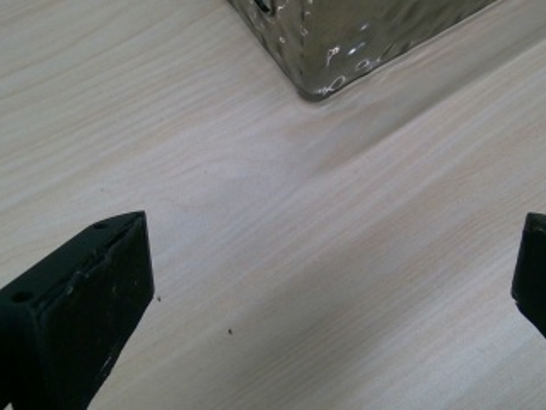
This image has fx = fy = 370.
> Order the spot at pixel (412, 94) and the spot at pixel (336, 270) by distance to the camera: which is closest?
the spot at pixel (336, 270)
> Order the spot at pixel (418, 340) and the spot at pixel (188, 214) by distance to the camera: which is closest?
the spot at pixel (418, 340)
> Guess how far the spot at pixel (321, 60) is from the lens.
around 169mm
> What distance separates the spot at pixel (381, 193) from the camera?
around 179mm
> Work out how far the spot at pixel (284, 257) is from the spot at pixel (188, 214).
around 51mm
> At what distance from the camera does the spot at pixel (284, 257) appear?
around 172mm
